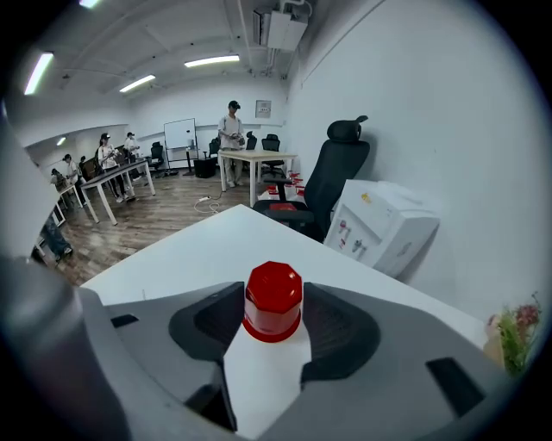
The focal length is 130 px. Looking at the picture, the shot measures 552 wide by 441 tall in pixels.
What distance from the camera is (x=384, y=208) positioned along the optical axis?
31.0 cm

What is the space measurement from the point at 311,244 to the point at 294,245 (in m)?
0.037

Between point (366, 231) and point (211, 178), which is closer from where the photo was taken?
point (366, 231)

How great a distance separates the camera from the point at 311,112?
149.8 cm

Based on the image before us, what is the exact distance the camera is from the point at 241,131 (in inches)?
88.52

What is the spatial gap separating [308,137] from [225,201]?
64.95 inches

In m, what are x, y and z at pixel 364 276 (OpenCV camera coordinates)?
(0.160, 0.103, 0.195)

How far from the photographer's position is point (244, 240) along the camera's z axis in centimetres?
25.7

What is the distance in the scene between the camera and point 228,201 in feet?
6.973

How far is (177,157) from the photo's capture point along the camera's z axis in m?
3.720

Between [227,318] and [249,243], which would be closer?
[227,318]

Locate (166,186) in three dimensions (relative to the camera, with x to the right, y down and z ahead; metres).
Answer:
(-2.699, -0.805, 2.636)

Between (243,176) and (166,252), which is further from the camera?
(243,176)

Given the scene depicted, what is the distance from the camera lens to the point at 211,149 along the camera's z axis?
3.554 m

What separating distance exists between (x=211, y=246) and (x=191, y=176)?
162.98 inches

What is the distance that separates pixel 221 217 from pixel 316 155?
1.503m

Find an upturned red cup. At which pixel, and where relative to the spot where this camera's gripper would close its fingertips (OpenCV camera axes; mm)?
(272, 296), offset (6, 8, -14)

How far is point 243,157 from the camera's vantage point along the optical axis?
165.9 cm
